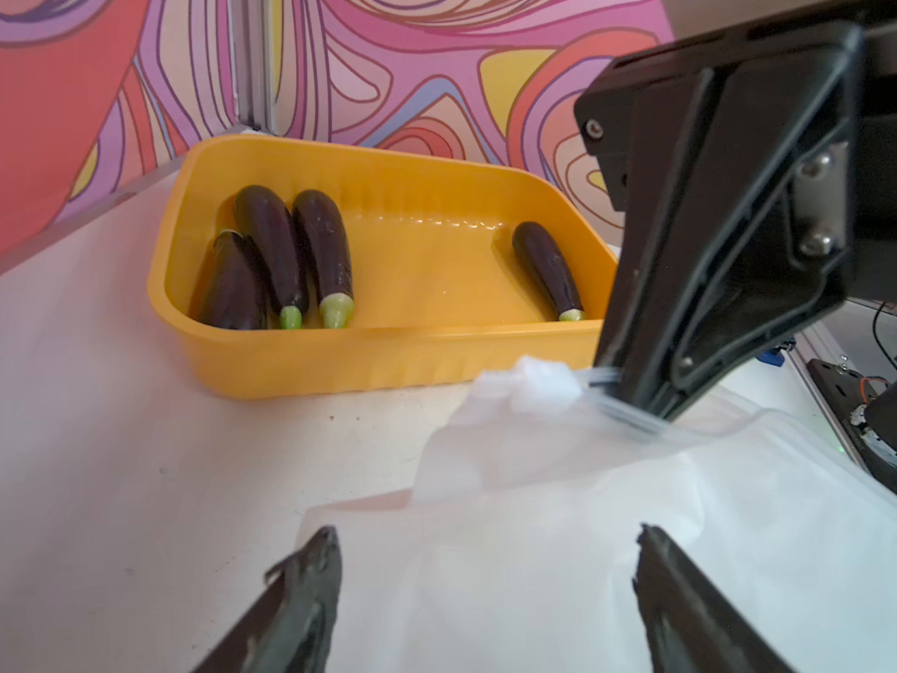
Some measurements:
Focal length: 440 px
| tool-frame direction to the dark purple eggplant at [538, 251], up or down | down |
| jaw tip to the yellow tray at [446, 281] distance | 0.34 metres |
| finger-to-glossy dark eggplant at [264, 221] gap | 0.34 metres |
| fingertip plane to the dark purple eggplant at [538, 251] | 0.36 metres |
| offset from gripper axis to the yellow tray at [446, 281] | left 0.04 metres, down 0.09 metres |
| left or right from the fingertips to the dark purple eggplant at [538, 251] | right |
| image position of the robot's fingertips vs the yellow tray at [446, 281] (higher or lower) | lower |
